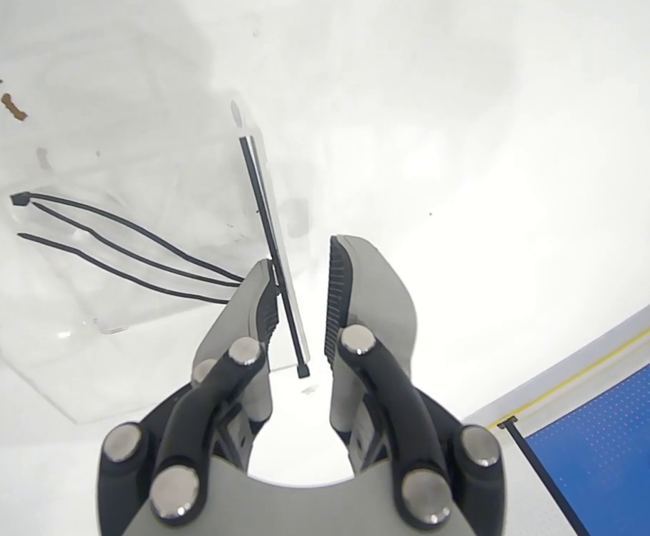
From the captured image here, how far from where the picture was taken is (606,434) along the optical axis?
2268 millimetres

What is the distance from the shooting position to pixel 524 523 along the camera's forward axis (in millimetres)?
2239

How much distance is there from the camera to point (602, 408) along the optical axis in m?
2.358

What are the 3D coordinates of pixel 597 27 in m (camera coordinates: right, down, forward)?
(0.107, -0.094, 0.130)

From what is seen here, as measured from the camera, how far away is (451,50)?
12.3cm

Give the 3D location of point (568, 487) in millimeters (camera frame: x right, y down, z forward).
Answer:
(1586, 1428, 2223)

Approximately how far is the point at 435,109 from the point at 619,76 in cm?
8.8

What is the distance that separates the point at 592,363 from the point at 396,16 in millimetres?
2996

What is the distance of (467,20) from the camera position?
0.117m

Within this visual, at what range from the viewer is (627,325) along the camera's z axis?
2201mm

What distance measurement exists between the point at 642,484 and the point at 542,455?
0.548m

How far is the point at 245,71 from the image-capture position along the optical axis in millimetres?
112

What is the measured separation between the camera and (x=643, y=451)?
2120 mm
